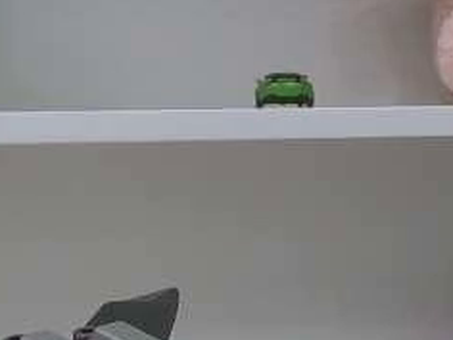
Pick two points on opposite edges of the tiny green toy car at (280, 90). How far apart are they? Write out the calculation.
Physical span ≈ 3.9 cm
Endpoints: (256, 90), (313, 90)
Apparent span = 313 − 256 = 57 px
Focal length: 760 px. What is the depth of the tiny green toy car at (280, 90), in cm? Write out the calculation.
Depth = focal length × physical span / apparent span = 760 × 3.9 / 57 = 52.0 cm
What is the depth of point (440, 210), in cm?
70.3
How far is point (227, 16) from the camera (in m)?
0.676
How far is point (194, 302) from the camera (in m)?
0.683
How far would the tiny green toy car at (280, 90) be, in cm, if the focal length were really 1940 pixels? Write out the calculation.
Depth = focal length × physical span / apparent span = 1940 × 3.9 / 57 = 132.7 cm
